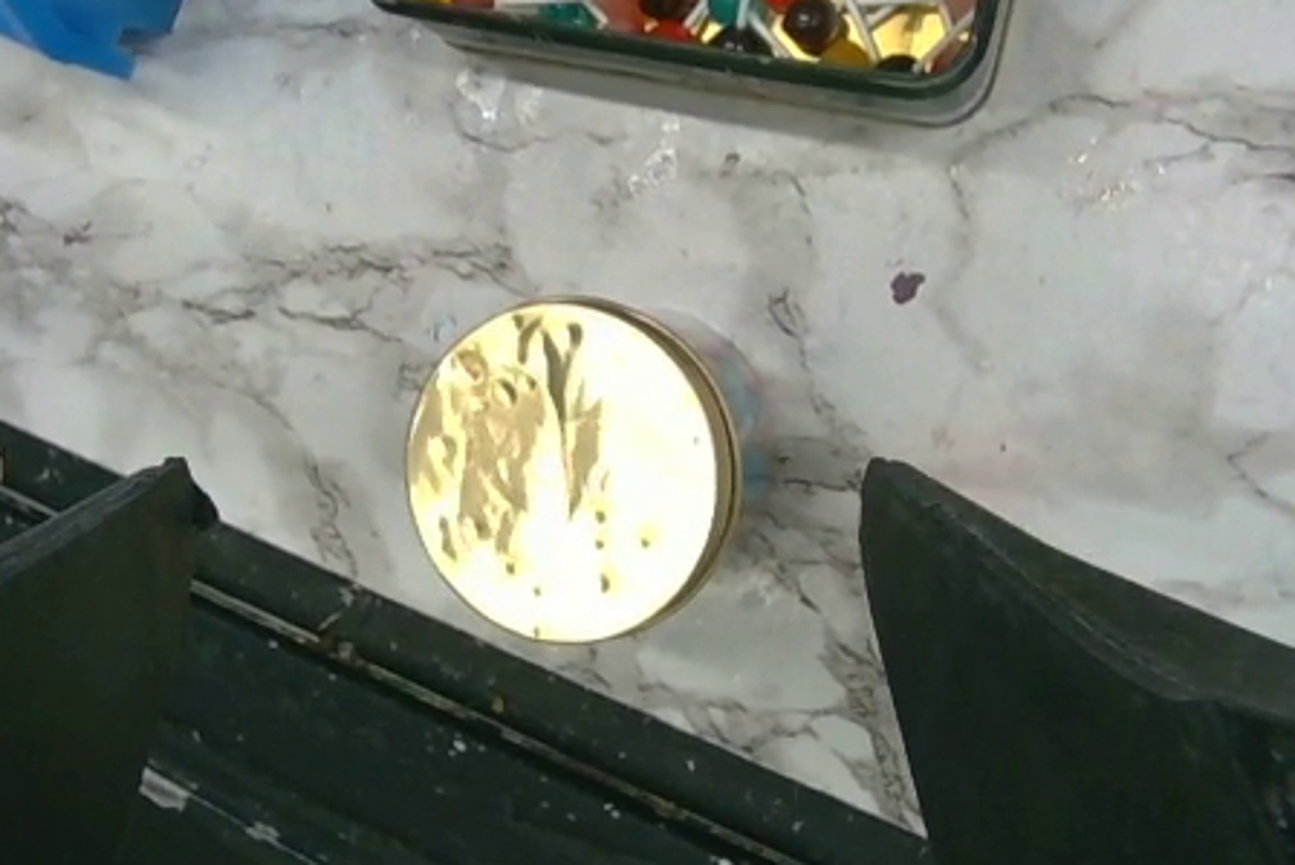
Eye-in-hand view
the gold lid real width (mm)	80
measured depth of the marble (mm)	283
